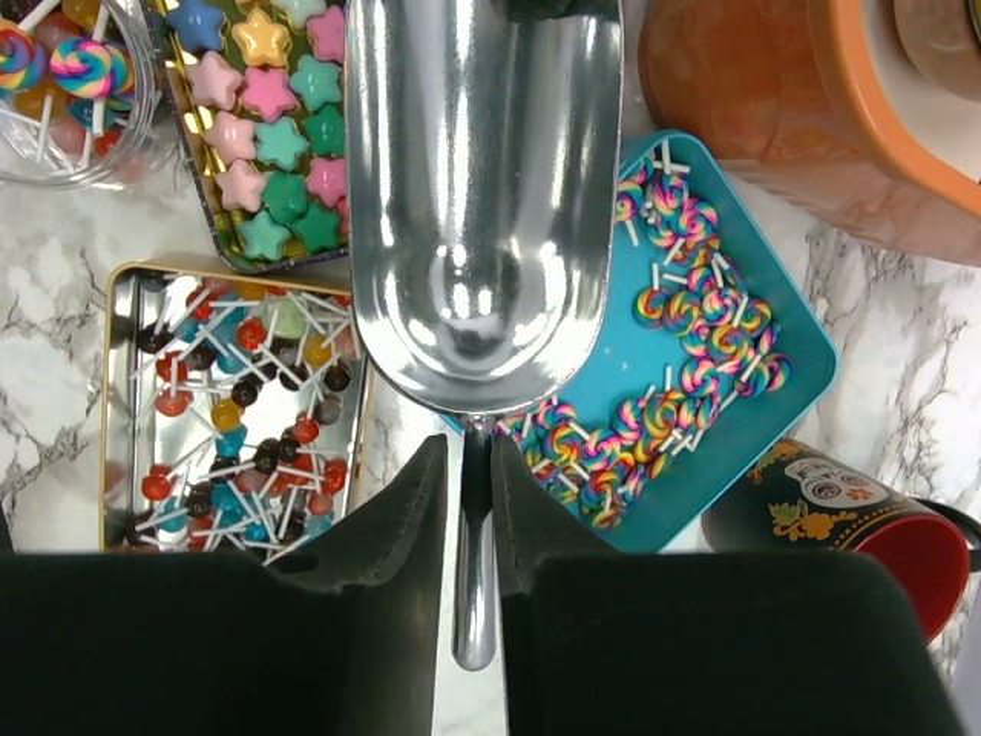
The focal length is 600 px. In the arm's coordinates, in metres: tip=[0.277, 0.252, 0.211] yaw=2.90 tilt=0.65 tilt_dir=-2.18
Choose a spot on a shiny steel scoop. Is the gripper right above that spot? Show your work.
Shiny steel scoop: at (482, 114)
Spot straight below the gripper: (470, 450)
Error right in the picture: about 0.004 m
Error up in the picture: about 0.077 m
Picture right, in the arm's axes = (cos(yaw), sin(yaw)) = (cos(2.90), sin(2.90)) = (-0.971, 0.239)
Picture up, in the arm's axes = (-sin(yaw), cos(yaw)) = (-0.239, -0.971)
Move = error right * picture right + error up * picture up = 0.004 * (-0.971, 0.239) + 0.077 * (-0.239, -0.971) = (-0.022, -0.074) m
Goal = tip + move = (0.277, 0.252) + (-0.022, -0.074) = (0.255, 0.178) m
Length of the move = sqrt((-0.022)^2 + (-0.074)^2) = 0.077 m
Lined up (within 0.02 m)? 0.077 >= 0.02, so no
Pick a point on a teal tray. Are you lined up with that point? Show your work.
Teal tray: at (632, 353)
Spot straight below the gripper: (470, 450)
Error right in the picture: about 0.145 m
Error up in the picture: about -0.030 m (as if seen from straight overhead; perspective puts the point's pixel above the landing spot)
Picture right, in the arm's axes = (cos(yaw), sin(yaw)) = (cos(2.90), sin(2.90)) = (-0.971, 0.239)
Picture up, in the arm's axes = (-sin(yaw), cos(yaw)) = (-0.239, -0.971)
Move = error right * picture right + error up * picture up = 0.145 * (-0.971, 0.239) + (-0.030) * (-0.239, -0.971) = (-0.134, 0.064) m
Goal = tip + move = (0.277, 0.252) + (-0.134, 0.064) = (0.143, 0.316) m
Length of the move = sqrt((-0.134)^2 + 0.064^2) = 0.148 m
Lined up (within 0.02 m)? 0.148 >= 0.02, so no
